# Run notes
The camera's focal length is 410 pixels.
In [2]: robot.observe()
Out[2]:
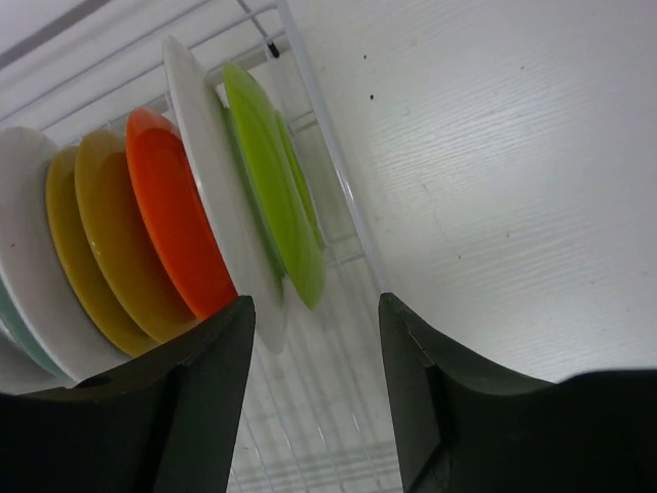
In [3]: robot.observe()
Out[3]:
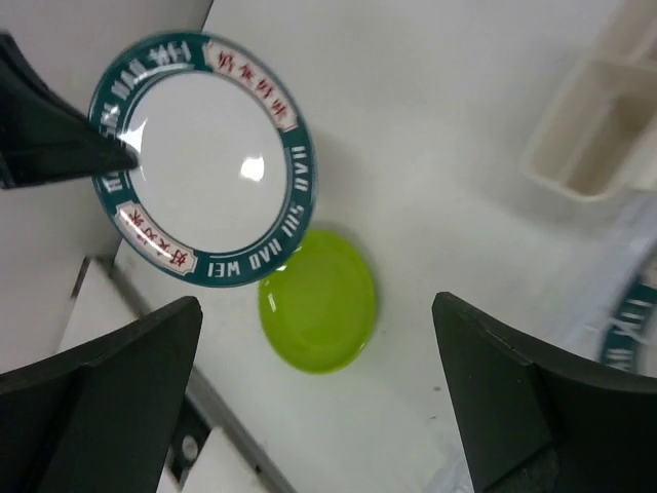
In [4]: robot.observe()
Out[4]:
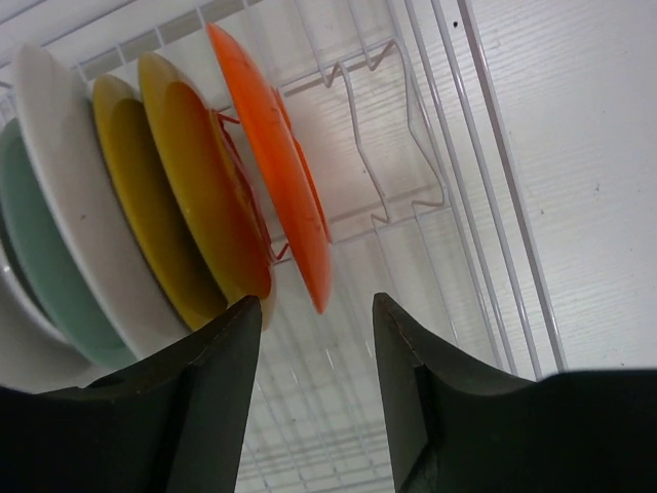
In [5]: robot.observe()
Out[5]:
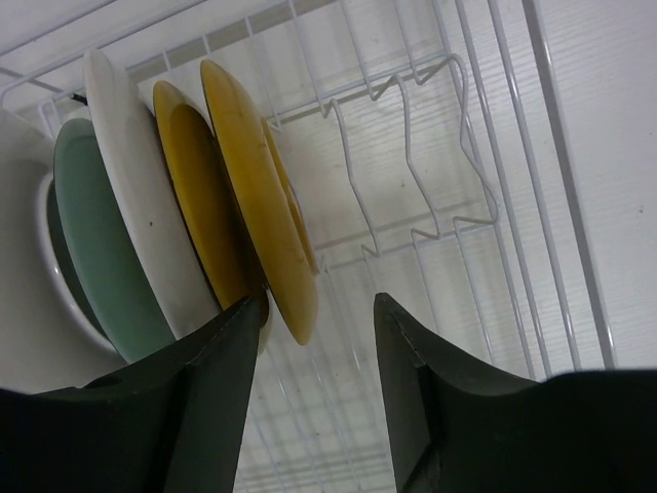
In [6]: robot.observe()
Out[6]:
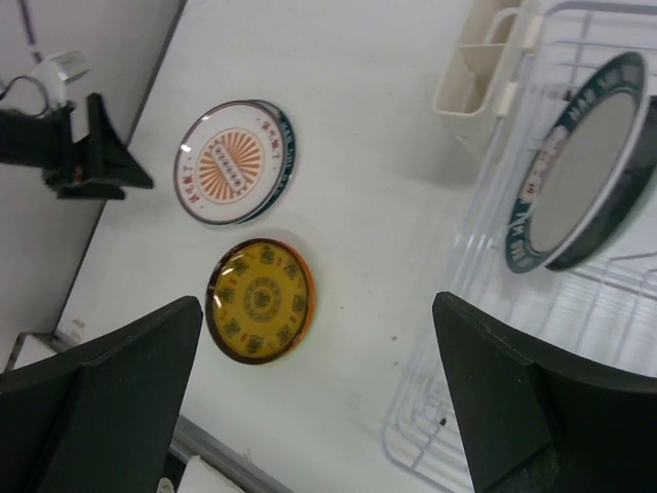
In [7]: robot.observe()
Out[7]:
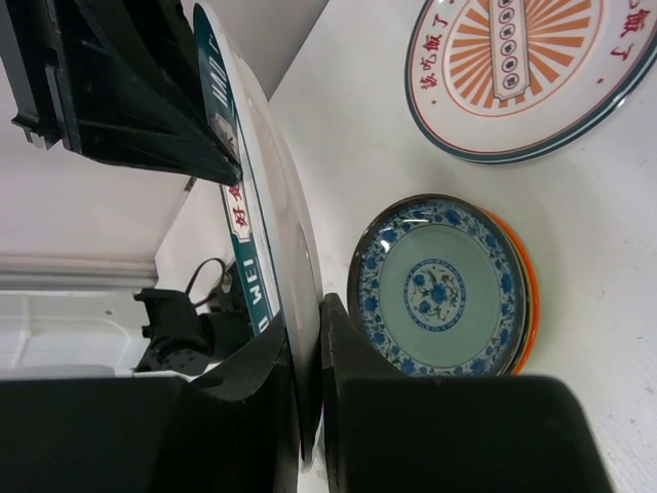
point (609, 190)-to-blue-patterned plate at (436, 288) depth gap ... 5 cm
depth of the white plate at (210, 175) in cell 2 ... 15 cm
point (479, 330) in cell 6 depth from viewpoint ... 10 cm
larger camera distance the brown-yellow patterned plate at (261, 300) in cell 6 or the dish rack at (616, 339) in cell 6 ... The brown-yellow patterned plate
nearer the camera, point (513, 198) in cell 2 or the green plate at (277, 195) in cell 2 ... The green plate at (277, 195) in cell 2
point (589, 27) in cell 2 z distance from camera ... 26 cm
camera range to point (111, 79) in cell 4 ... 18 cm
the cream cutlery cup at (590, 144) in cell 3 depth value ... 31 cm
